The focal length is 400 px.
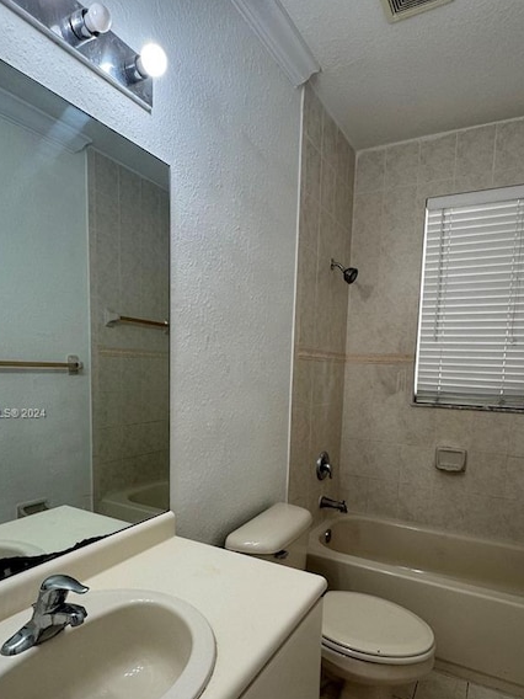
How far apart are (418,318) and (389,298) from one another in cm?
20

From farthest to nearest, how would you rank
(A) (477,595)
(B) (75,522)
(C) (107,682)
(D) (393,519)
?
(D) (393,519)
(A) (477,595)
(B) (75,522)
(C) (107,682)

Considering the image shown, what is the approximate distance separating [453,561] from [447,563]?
3 centimetres

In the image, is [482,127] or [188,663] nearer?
[188,663]

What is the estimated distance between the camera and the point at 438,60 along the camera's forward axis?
176 centimetres

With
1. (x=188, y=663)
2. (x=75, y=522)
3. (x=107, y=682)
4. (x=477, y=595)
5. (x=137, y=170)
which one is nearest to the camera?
(x=188, y=663)

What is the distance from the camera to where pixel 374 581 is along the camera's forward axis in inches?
63.8

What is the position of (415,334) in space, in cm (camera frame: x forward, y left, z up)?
(223, -86, 6)

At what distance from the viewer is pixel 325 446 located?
2.13 meters

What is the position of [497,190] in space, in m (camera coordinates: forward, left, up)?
(2.11, -1.19, 0.77)

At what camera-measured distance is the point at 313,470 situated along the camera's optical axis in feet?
6.47

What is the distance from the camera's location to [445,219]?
2221 mm

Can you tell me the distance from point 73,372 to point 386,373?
1767mm

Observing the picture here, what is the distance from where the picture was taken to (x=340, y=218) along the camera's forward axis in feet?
7.44

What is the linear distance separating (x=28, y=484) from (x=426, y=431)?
6.35ft

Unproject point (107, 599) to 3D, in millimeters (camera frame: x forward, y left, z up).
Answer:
(744, 311, -511)

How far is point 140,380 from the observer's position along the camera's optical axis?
1.09 meters

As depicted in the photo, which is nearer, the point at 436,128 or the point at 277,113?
the point at 277,113

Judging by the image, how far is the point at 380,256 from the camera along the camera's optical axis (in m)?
2.36

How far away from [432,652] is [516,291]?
1720 mm

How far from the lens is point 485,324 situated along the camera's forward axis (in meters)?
2.09

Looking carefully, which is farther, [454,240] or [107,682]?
[454,240]

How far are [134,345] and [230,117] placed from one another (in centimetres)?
83
